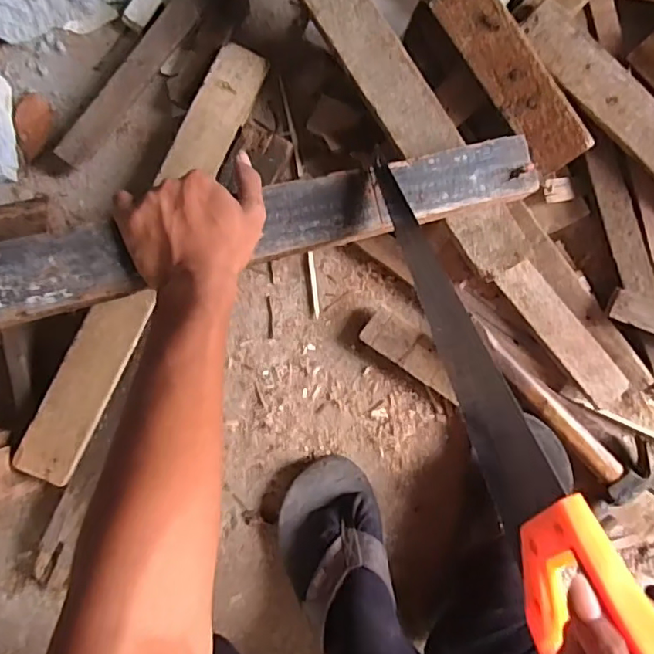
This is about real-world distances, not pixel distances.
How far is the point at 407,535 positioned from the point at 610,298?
341 millimetres

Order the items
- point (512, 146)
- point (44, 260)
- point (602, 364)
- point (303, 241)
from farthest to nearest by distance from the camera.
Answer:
point (602, 364)
point (512, 146)
point (303, 241)
point (44, 260)

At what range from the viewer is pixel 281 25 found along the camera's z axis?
642 mm

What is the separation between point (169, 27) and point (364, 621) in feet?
2.139

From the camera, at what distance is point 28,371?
626 millimetres

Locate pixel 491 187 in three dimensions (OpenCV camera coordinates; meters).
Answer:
(0.154, -0.132, 0.530)

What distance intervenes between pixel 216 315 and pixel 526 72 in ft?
1.297

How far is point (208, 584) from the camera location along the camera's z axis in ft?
0.944

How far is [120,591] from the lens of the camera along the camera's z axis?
0.810 ft

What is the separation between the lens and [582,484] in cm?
59.8

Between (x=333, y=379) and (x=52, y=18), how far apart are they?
52.2 centimetres

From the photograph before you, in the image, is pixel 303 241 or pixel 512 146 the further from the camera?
pixel 512 146

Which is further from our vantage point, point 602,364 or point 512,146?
point 602,364

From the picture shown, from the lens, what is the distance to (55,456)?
0.587 metres

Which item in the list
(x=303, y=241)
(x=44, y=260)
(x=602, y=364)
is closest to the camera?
(x=44, y=260)

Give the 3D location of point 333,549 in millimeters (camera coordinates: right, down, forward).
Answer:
(7, 223, 588)

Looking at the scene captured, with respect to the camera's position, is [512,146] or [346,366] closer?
[512,146]

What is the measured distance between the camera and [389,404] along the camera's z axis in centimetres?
64.5

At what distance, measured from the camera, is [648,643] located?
291 millimetres

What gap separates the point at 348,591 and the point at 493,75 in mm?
528

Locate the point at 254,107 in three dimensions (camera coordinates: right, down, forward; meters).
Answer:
(-0.081, -0.247, 0.631)

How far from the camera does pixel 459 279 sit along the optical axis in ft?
2.072

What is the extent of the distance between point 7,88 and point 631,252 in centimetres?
71.5
